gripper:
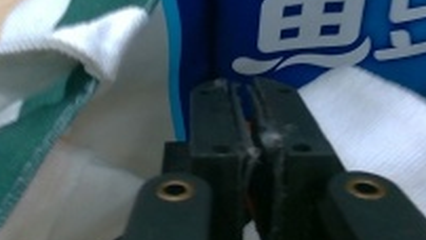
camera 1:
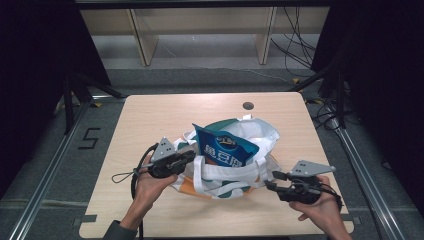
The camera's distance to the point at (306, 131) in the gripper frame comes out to eighty-five millimetres.
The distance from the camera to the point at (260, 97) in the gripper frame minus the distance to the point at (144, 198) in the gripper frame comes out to thirty millimetres.
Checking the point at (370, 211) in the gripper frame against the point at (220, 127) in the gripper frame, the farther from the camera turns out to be the point at (220, 127) in the gripper frame.
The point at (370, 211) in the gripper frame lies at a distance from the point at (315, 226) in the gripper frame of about fifteen millimetres.
